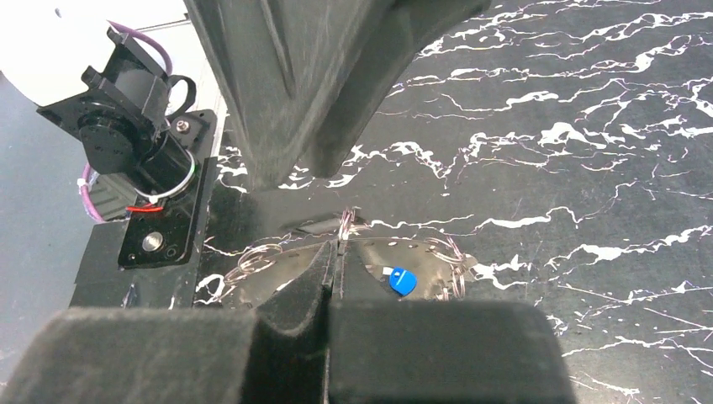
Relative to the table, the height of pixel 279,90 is 0.215 metres.
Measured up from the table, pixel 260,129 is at 0.206 metres.
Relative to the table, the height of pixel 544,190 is 0.000 metres.
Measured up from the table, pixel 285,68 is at 0.220 metres.
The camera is 0.292 metres above the table.
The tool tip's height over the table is 0.157 metres.
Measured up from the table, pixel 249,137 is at 0.204 metres.
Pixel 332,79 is 0.217 metres above the table.
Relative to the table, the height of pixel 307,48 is 0.224 metres.
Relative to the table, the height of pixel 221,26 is 0.230 metres.
